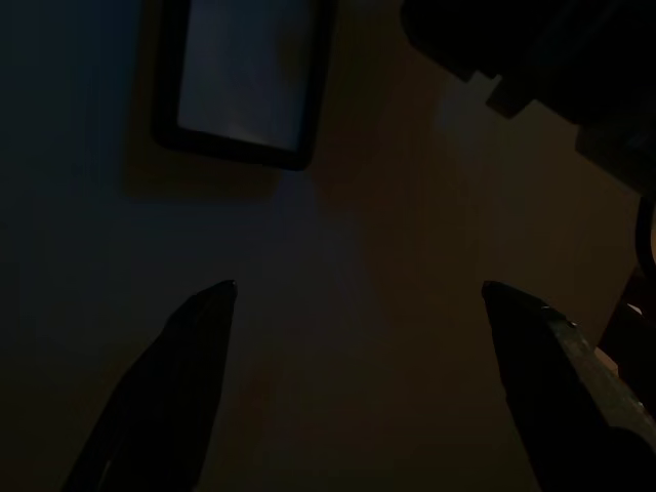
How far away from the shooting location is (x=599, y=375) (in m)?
0.068

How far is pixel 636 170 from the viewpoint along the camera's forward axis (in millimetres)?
127

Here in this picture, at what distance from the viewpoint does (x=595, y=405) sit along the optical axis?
0.064m

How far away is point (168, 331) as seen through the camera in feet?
0.271

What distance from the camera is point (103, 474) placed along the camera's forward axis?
2.38 inches

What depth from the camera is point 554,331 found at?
7.8cm
